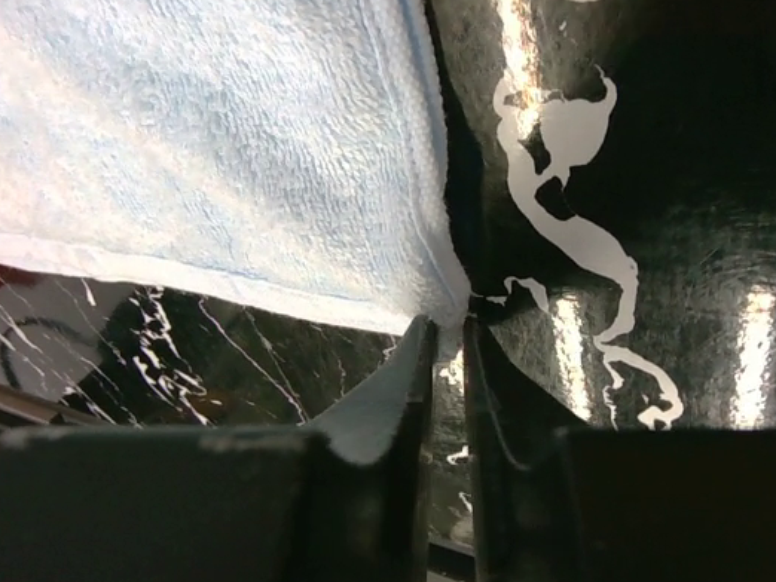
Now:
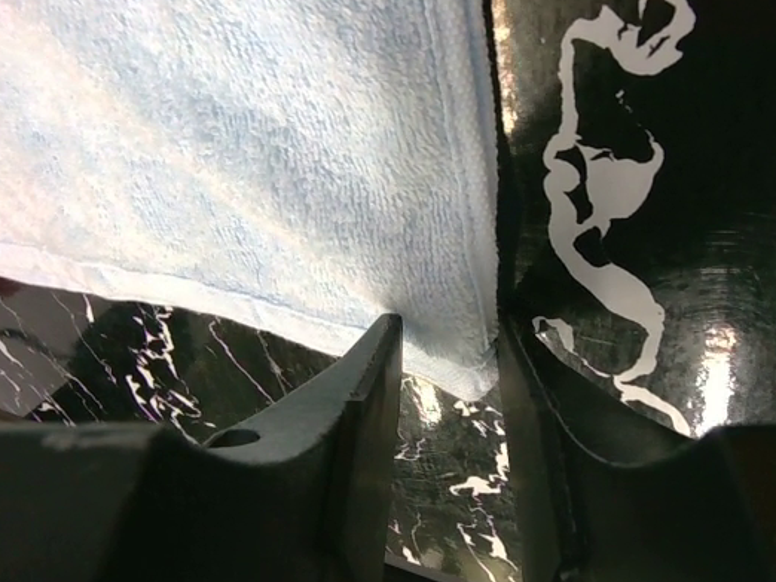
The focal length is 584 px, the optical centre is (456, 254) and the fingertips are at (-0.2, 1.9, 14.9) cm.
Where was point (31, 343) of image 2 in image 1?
[46, 329]
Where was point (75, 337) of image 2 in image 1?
[82, 321]
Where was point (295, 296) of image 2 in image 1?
[268, 268]
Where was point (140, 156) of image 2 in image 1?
[101, 134]
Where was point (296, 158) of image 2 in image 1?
[237, 123]
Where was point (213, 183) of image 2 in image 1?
[160, 154]
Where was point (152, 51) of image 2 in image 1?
[78, 16]
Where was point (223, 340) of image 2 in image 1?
[214, 318]
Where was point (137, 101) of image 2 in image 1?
[74, 72]
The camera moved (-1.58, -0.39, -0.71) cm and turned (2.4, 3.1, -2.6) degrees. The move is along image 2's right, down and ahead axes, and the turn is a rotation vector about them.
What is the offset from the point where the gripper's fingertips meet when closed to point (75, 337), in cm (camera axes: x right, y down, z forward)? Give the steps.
In image 1: (82, 321)
Lens distortion: small
Without the rotation = (82, 321) rotated by (-2.4, -3.1, 2.6) degrees = (30, 330)
Disparity in x = 30 - 75 = -45 px
Pixels from centre = 30 - 456 = -426 px
Depth = (focal length · move right - pixels from centre · move ahead) / disparity = (584 · (-1.58) - (-426) · (-0.71)) / (-45) = (-922.72 - 302.46) / (-45) = -1225.18 / (-45) = 27.2 cm
Right of the camera ≈ -18.0 cm
Down from the camera ≈ 3.9 cm
Offset = (right, down, depth) - fingertips = (-18.0, 3.9, 27.2) - (-0.2, 1.9, 14.9) = (-17.8, 2.0, 12.3) cm
Between the fingers? no
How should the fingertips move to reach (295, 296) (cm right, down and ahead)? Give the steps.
In image 1: (268, 268)
Lens distortion: small
Without the rotation = (268, 268) rotated by (-2.4, -3.1, 2.6) degrees = (231, 284)
Disparity in x = 231 - 295 = -64 px
Pixels from centre = 231 - 456 = -225 px
Depth = (focal length · move right - pixels from centre · move ahead) / disparity = (584 · (-1.58) - (-225) · (-0.71)) / (-64) = (-922.72 - 159.75) / (-64) = -1082.47 / (-64) = 16.9 cm
Right of the camera = (x - centre x) · depth / focal length = (295 - 456) · 16.9 / 584 = -4.7 cm
Down from the camera = (y - centre y) · depth / focal length = (296 - 254) · 16.9 / 584 = 1.2 cm
Offset = (right, down, depth) - fingertips = (-4.7, 1.2, 16.9) - (-0.2, 1.9, 14.9) = (-4.5, -0.7, 2.0) cm
Between the fingers? no
